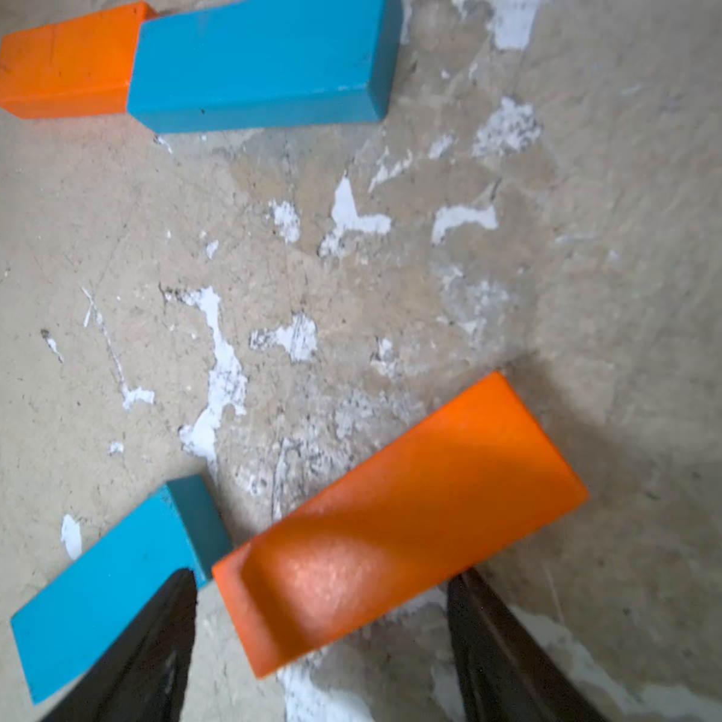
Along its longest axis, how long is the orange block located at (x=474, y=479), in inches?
3.4 inches

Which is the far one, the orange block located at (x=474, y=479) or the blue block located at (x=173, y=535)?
the blue block

